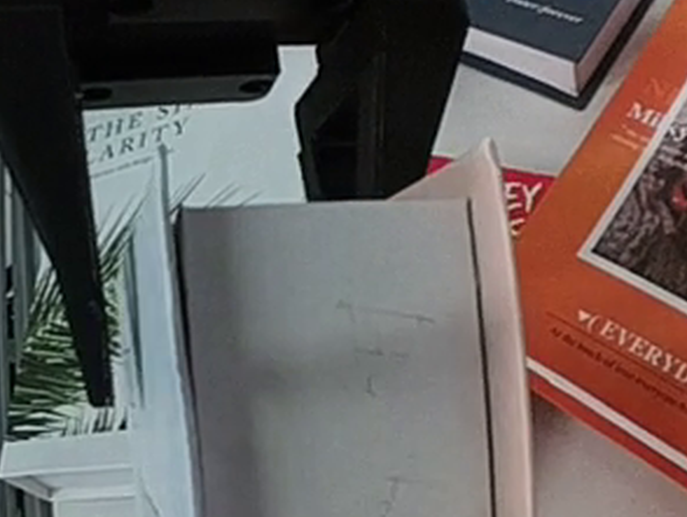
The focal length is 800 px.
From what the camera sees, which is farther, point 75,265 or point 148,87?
point 148,87

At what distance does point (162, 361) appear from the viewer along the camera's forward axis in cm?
10.4

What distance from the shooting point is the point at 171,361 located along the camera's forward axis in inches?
3.90

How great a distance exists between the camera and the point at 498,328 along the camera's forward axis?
0.353ft

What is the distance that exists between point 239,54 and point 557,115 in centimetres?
29.7

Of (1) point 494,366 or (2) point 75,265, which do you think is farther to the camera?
(2) point 75,265

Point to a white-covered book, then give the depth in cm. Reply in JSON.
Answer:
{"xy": [342, 494], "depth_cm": 10.1}

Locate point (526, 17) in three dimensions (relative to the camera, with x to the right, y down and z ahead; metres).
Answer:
(0.106, -0.134, 0.434)

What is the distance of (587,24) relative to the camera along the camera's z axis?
1.375 feet

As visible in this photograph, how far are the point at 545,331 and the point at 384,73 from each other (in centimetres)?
19.4

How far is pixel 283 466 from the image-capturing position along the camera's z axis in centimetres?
10.0

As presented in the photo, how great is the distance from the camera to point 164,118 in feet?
1.493

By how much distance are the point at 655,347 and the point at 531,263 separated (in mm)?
65

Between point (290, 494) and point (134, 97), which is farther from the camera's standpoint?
point (134, 97)

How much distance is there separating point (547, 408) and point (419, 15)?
251 mm

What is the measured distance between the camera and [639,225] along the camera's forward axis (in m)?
0.332

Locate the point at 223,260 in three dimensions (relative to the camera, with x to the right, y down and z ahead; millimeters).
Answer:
(-15, 0, 101)

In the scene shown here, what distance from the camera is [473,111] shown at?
1.516 ft
